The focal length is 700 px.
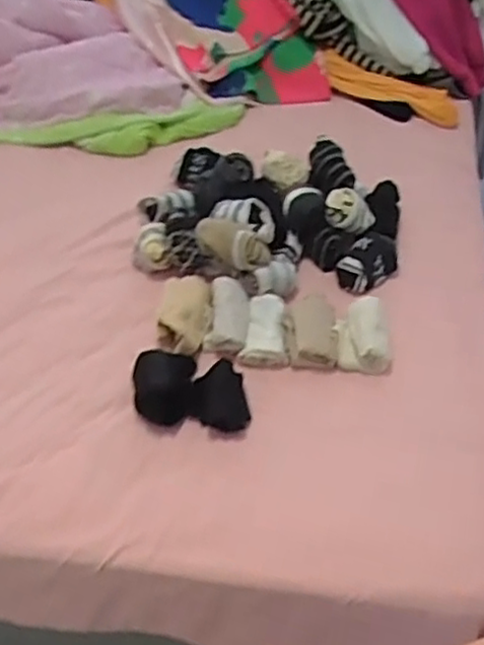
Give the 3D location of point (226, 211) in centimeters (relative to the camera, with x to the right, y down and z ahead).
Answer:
(-2.1, -15.6, 97.9)

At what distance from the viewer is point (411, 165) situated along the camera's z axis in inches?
46.80

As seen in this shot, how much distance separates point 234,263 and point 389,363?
247 mm

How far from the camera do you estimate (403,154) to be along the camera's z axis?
119.9 cm

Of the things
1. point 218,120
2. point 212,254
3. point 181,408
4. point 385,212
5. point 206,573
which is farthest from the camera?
point 218,120

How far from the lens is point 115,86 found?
130.8 centimetres

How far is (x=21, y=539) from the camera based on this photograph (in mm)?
794

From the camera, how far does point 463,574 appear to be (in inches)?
31.26

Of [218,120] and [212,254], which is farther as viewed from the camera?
[218,120]

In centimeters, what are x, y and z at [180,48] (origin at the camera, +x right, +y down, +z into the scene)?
(-12.0, -53.3, 134.1)

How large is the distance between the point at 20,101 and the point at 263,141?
458 millimetres

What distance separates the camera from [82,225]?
114.1 centimetres

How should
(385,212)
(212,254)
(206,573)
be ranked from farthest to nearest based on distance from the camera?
(385,212) > (212,254) > (206,573)

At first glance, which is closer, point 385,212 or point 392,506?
point 392,506

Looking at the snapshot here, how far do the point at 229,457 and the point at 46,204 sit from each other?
1.842 feet

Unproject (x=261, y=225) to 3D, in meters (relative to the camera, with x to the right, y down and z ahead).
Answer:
(0.027, -0.136, 0.981)

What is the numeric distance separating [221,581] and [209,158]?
25.77 inches

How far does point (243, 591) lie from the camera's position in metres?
0.779

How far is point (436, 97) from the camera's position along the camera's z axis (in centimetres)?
130.2

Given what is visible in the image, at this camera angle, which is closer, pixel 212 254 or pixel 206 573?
pixel 206 573

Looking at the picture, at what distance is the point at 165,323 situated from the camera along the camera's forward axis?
0.909m

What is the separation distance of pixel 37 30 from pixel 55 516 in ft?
3.211

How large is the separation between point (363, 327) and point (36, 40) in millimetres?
908
